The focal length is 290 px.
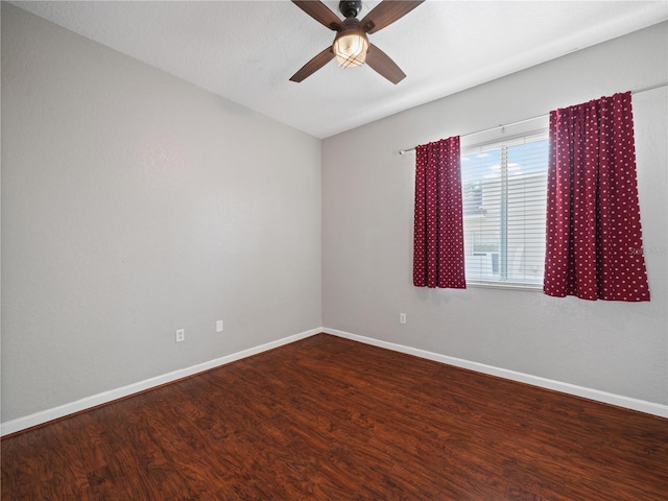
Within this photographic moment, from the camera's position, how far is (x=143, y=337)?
2.44m

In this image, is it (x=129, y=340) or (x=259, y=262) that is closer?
(x=129, y=340)

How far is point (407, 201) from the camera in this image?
3.28 meters

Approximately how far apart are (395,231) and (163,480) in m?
2.85

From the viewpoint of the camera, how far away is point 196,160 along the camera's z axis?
2785mm

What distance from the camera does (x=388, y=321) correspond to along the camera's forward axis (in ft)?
11.3

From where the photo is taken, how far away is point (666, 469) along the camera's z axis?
60.5 inches

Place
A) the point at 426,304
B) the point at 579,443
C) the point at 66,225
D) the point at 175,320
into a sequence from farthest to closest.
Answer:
the point at 426,304
the point at 175,320
the point at 66,225
the point at 579,443

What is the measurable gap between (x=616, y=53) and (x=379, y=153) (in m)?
2.08

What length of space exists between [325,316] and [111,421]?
255 cm

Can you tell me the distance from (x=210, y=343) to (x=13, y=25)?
2.73 meters

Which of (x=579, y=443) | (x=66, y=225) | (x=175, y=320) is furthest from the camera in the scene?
(x=175, y=320)

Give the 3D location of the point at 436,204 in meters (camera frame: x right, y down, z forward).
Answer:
(1.06, -0.48, 2.98)

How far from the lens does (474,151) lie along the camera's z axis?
2852mm

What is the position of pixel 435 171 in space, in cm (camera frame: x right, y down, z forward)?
(105, -82, 299)

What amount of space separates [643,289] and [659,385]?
2.23ft

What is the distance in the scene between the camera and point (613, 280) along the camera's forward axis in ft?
6.86

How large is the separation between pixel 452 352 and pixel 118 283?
3.10 metres

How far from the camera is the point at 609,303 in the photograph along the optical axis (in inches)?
85.6

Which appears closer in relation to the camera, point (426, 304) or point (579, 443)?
point (579, 443)

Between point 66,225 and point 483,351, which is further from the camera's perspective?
point 483,351

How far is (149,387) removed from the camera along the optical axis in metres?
2.46

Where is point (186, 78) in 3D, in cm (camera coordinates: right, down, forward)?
(-137, -159, 267)
